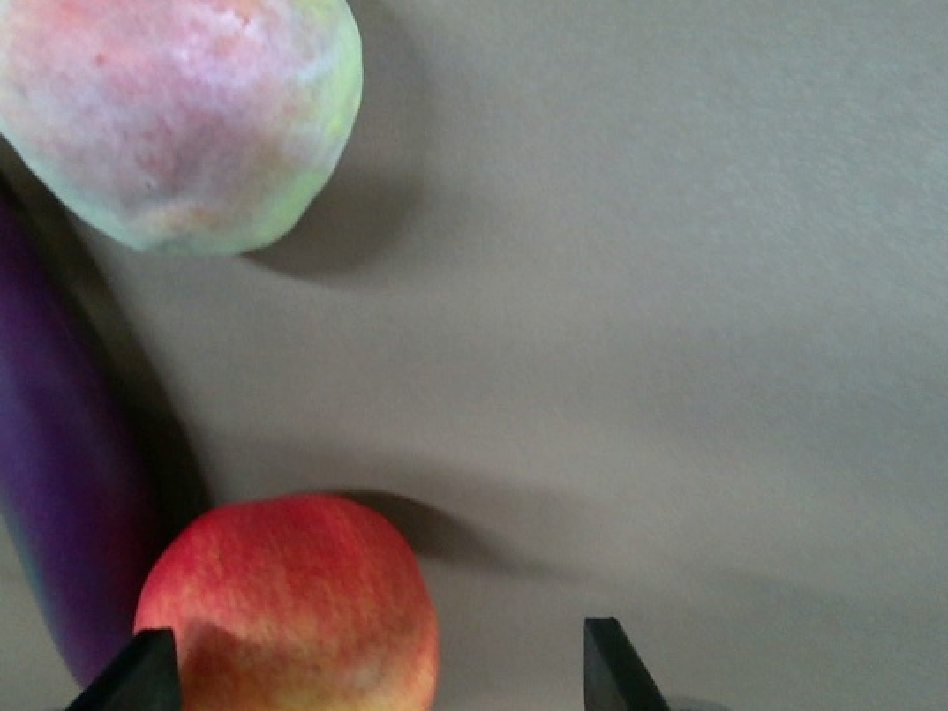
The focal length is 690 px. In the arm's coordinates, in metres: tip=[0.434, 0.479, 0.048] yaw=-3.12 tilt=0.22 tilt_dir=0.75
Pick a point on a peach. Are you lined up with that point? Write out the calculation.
Peach: pixel (179, 96)
Going straight down, the gripper lands at: (383, 634)
Error right in the image ≈ -0.032 m
Error up in the image ≈ 0.120 m
Image right, in the arm's axes = (cos(yaw), sin(yaw)) = (cos(-3.12), sin(-3.12)) = (-1.000, -0.022)
Image up, in the arm's axes = (-sin(yaw), cos(yaw)) = (0.022, -1.000)
Move = error right × image right + error up × image up = -0.032 × (-1.000, -0.022) + 0.120 × (0.022, -1.000) = (0.035, -0.119) m
Goal = tip + move = (0.434, 0.479) + (0.035, -0.119) = (0.469, 0.360) m
Distance to move = √(0.035² + (-0.119)²) = 0.124 m
Lined up (within 0.02 m)? 0.124 ≥ 0.02, so no
